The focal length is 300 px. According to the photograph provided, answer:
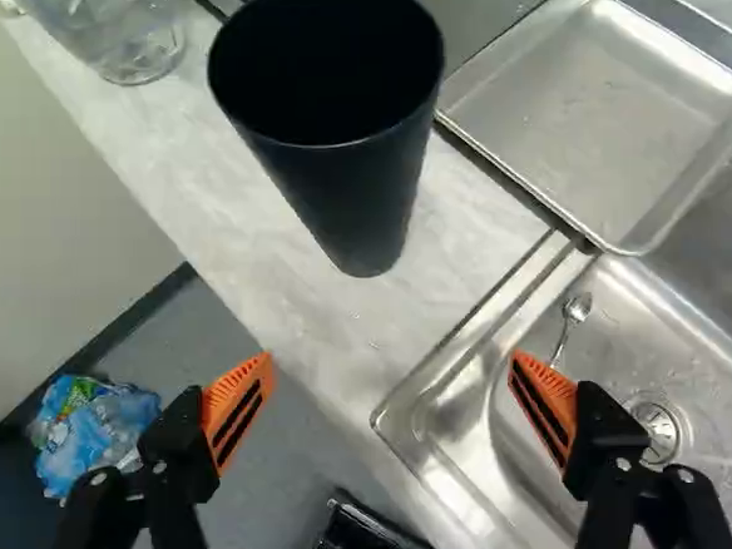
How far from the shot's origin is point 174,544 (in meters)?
0.082

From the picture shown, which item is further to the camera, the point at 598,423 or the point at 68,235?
the point at 68,235

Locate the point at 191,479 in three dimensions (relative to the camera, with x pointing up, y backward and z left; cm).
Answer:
(-7.6, -11.0, 6.4)

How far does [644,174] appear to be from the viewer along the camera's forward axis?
26.4 centimetres

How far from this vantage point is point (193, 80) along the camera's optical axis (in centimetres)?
35.1

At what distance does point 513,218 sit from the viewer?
0.885 feet

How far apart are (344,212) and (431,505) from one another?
22.1 centimetres

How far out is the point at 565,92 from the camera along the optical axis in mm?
301

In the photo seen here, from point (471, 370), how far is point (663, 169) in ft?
0.873

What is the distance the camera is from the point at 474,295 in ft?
0.828

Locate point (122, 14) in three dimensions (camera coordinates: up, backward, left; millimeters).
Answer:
(243, -297, 227)

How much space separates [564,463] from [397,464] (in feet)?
0.462

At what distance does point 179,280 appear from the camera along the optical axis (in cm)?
121.6

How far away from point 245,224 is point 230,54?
186 mm

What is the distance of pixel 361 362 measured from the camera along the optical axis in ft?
0.810

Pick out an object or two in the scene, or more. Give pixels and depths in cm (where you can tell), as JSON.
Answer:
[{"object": "shallow metal tray", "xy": [597, 102], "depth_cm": 29.5}, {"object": "spoon", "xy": [577, 310]}, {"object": "tall black cup", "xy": [354, 196], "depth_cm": 13.5}]

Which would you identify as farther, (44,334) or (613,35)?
(44,334)

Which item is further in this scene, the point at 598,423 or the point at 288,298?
the point at 288,298
